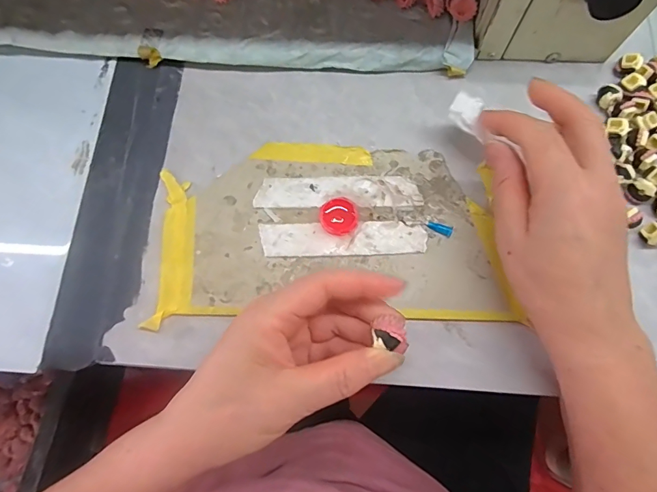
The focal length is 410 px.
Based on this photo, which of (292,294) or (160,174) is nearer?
(292,294)

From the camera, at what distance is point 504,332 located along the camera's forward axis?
0.273m

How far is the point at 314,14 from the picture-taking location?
32.5 centimetres

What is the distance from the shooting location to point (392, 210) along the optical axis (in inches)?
11.58

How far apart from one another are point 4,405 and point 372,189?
1.946ft

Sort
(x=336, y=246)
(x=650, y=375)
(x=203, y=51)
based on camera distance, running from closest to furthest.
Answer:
1. (x=650, y=375)
2. (x=336, y=246)
3. (x=203, y=51)

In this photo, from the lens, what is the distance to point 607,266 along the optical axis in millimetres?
212

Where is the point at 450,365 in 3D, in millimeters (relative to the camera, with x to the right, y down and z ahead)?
(80, 77, 275)

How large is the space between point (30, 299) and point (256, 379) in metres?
0.193

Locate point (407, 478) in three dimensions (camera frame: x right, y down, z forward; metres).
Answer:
(0.071, 0.204, 0.380)

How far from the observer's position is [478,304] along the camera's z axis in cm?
27.4

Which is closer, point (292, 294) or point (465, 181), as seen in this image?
point (292, 294)

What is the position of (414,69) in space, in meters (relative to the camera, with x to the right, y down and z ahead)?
(0.069, -0.143, 0.319)

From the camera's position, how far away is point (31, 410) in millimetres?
567

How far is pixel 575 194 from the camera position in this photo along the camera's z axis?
0.206m

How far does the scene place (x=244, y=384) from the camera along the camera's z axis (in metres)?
0.213

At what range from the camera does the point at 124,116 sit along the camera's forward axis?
32.6cm

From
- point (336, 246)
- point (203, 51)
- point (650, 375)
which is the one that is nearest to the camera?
point (650, 375)

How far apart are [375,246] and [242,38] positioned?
198mm

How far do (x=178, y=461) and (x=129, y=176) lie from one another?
0.204 m

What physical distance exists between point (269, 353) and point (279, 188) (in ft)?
0.426

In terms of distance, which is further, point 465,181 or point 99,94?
point 99,94

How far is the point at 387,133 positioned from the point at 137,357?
0.238m
